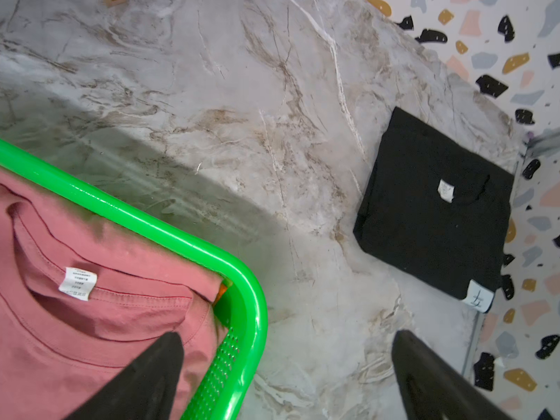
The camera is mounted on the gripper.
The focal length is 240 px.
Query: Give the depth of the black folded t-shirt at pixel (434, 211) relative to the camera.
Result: Maybe 36.7 centimeters.
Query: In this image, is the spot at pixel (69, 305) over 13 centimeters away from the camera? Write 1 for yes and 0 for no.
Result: 1
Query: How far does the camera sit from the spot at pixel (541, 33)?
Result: 34.7 centimeters from the camera.
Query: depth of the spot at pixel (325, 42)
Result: Estimated at 38.0 centimeters.
